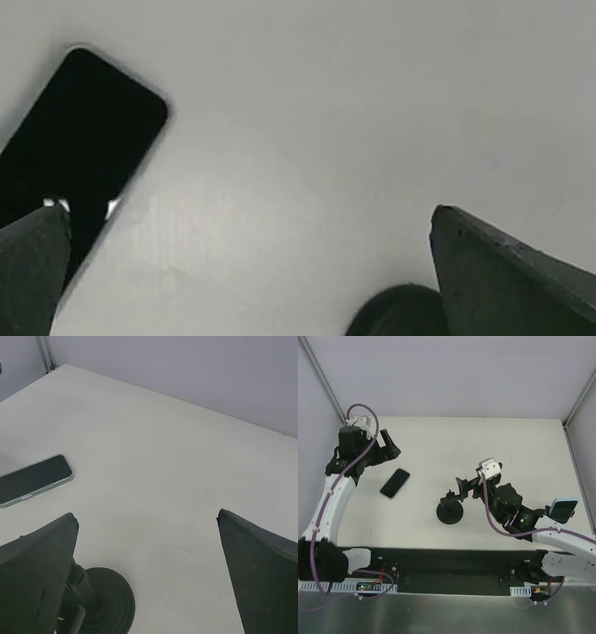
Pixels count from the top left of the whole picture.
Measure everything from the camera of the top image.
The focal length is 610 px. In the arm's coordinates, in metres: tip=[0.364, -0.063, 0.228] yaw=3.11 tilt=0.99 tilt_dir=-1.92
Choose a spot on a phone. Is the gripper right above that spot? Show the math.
Phone: at (59, 162)
Spot straight below the gripper: (87, 189)
Error right in the image ≈ -0.015 m
Error up in the image ≈ 0.016 m
Image right, in the arm's axes = (cos(yaw), sin(yaw)) = (cos(3.11), sin(3.11)) = (-1.000, 0.032)
Image up, in the arm's axes = (-sin(yaw), cos(yaw)) = (-0.032, -1.000)
Move = error right × image right + error up × image up = -0.015 × (-1.000, 0.032) + 0.016 × (-0.032, -1.000) = (0.014, -0.016) m
Target = tip + move = (0.364, -0.063) + (0.014, -0.016) = (0.378, -0.079) m
Distance to move = √(0.014² + (-0.016)²) = 0.021 m
Lined up (within 0.02 m)? 0.021 ≥ 0.02, so no
